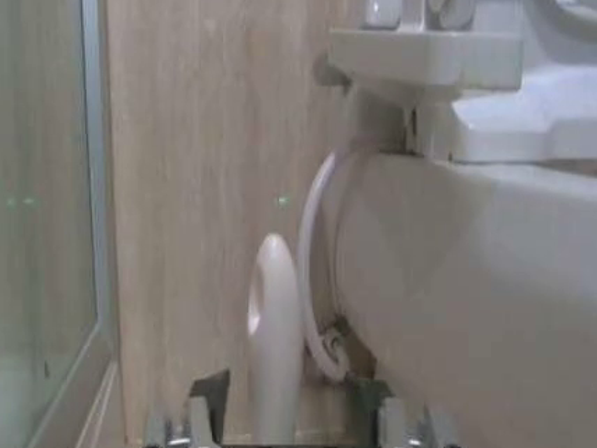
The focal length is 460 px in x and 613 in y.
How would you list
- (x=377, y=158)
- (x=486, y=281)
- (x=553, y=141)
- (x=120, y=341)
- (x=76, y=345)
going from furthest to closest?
(x=120, y=341) → (x=76, y=345) → (x=377, y=158) → (x=553, y=141) → (x=486, y=281)

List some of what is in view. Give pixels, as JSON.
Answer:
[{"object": "toilet brush", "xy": [272, 330]}]

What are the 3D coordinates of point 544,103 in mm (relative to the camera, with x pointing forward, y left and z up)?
(465, -241, 88)

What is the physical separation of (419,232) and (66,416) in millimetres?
451

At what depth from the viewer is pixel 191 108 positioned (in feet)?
2.352

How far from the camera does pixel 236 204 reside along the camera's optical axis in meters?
0.730

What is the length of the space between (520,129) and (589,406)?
20.9 cm

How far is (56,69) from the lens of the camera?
579 millimetres

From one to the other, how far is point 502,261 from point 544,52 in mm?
221

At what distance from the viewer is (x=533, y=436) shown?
33.6 centimetres

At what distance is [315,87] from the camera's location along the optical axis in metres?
0.754

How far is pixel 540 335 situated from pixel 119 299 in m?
0.591

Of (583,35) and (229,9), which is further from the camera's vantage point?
(229,9)

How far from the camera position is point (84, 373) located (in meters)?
0.614

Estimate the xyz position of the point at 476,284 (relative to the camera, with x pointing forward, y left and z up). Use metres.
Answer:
(0.380, -0.145, -0.038)

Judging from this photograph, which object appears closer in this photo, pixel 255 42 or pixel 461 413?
pixel 461 413

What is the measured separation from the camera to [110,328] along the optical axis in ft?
2.277

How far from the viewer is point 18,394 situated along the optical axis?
1.425ft
